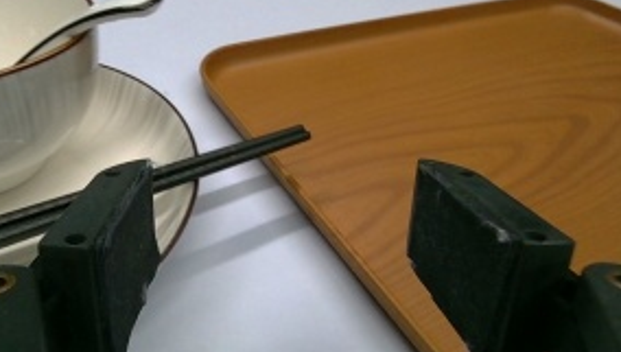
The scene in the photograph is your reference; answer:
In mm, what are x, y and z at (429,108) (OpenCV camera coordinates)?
(69, -40, 293)

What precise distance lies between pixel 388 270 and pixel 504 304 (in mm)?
115

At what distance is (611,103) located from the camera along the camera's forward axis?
0.330 m

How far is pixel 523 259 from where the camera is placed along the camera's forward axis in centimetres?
7.7

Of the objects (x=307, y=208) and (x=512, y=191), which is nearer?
(x=307, y=208)

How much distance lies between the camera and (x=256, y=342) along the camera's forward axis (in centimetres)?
16.3

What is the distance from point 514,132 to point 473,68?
0.073m

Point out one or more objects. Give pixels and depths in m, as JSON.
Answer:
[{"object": "spoon", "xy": [101, 16], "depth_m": 0.149}]

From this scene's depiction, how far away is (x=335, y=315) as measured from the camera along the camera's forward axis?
0.178 m

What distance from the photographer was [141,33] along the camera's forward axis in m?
0.317

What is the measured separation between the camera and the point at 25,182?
0.190 metres

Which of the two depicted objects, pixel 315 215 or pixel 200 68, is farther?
pixel 200 68

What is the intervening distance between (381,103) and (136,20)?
0.184 metres

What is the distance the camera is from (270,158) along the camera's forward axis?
225 mm

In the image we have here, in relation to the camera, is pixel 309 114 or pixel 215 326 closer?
pixel 215 326

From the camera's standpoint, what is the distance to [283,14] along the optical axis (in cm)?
37.2

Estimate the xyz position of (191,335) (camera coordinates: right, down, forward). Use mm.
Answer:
(-42, 56, 160)

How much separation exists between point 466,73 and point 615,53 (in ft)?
0.470
